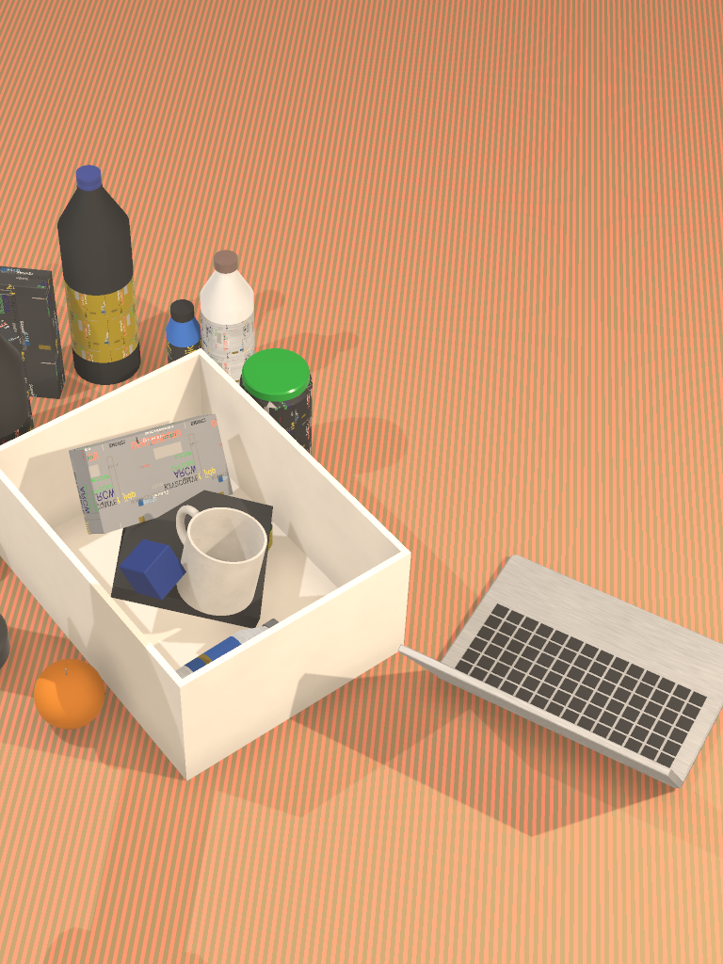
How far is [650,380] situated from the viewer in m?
2.343

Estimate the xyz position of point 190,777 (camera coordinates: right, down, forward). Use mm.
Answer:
(-184, 318, 1896)

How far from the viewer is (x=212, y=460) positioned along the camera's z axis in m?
2.075

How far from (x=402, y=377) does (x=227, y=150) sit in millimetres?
548

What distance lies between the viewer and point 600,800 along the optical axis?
1.896 m

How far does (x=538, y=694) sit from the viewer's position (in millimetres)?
1974

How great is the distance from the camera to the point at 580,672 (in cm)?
199.5

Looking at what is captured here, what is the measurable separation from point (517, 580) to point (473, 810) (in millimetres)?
317

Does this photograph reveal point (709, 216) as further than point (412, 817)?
Yes

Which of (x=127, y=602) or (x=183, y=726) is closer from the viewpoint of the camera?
(x=183, y=726)

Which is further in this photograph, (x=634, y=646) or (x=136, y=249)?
(x=136, y=249)

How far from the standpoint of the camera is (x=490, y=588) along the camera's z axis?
207.6 cm

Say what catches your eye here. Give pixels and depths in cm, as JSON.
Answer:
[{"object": "mug", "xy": [222, 542], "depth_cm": 199.2}, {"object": "box", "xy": [149, 473], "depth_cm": 201.9}]

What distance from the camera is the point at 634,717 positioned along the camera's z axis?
1.955 m

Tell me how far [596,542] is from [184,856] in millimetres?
648

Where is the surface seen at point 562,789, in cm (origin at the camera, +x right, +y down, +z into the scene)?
(21.7, 33.2, 190.4)

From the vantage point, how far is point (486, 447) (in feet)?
7.380

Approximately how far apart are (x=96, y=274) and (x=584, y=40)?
3.616 feet
